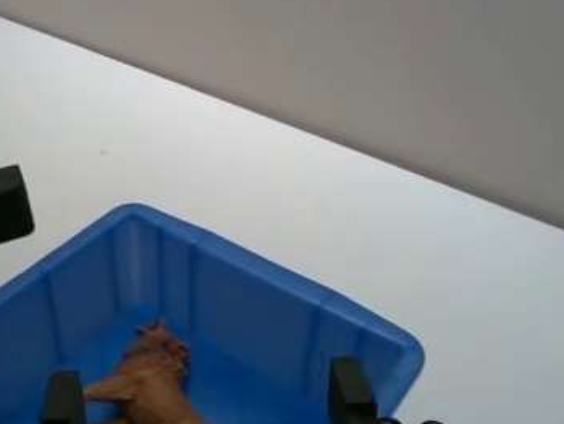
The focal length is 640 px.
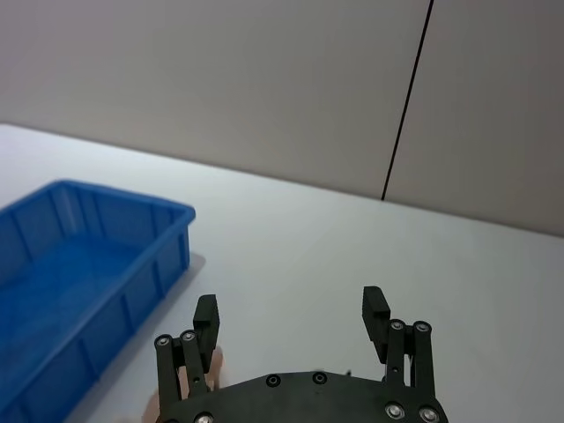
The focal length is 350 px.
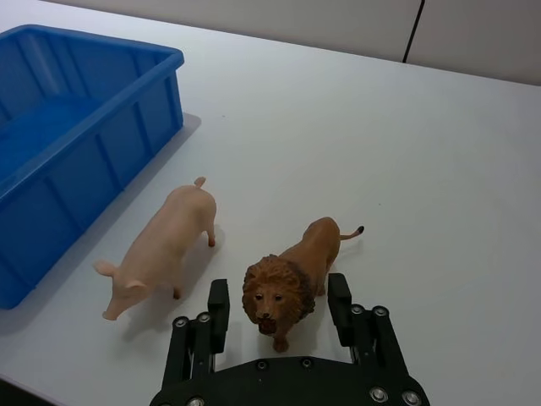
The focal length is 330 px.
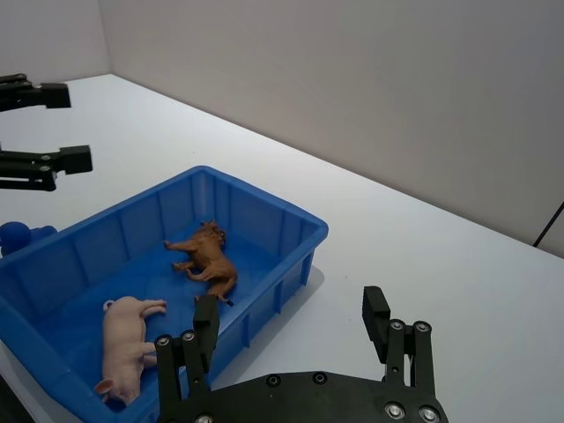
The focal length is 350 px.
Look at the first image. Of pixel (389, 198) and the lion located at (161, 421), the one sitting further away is pixel (389, 198).
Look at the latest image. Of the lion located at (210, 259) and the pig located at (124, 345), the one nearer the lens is the pig.
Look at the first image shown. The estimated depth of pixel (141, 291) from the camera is 14.6 in.
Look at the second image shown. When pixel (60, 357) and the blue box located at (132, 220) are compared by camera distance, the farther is the blue box located at (132, 220).
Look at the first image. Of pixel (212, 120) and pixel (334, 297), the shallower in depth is pixel (334, 297).
